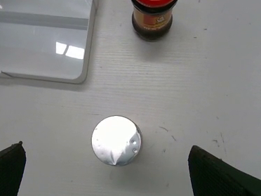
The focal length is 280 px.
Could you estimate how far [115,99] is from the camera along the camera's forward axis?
0.465 metres

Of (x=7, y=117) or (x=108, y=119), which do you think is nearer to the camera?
(x=108, y=119)

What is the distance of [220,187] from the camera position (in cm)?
10.2

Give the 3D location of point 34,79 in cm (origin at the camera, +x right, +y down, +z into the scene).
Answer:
(-16.7, -3.3, 47.5)

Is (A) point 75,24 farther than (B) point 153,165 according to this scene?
Yes

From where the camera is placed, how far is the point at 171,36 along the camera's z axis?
0.477m

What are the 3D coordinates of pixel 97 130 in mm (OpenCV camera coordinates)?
(-37, 37, 307)

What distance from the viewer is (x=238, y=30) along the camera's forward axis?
47.3cm

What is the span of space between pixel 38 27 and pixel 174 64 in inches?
9.57

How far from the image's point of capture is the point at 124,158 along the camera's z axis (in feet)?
0.992

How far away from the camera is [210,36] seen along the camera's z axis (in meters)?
0.474

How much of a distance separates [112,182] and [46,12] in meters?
0.316

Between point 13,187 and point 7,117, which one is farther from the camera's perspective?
point 7,117

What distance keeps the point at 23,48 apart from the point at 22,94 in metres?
0.081

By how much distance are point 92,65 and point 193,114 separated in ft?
0.619

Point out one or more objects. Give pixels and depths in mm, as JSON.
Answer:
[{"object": "silver-topped shaker", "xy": [115, 140], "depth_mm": 304}]

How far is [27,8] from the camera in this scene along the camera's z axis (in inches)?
19.30

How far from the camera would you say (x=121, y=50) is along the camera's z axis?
47.7 cm
